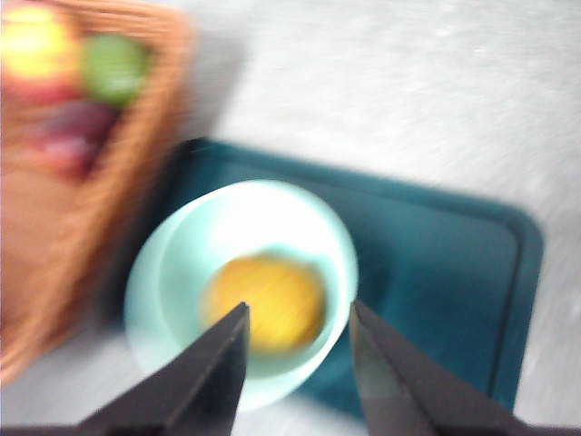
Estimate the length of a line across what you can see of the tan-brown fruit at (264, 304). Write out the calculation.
Physical size ≈ 7.0 cm
Opposite edges: (204, 304), (324, 304)
Size in the image = 324 - 204 = 120 px
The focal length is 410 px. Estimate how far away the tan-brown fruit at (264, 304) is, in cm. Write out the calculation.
Distance from the camera = focal length * physical size / size in the image = 410 * 7.0 / 120 = 23.9 cm
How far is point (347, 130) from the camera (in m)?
0.301
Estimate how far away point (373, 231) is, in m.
0.270
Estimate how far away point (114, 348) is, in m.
0.283
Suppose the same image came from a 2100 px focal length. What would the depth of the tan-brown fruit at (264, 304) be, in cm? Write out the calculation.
Distance from the camera = focal length * physical size / size in the image = 2100 * 7.0 / 120 = 122.5 cm
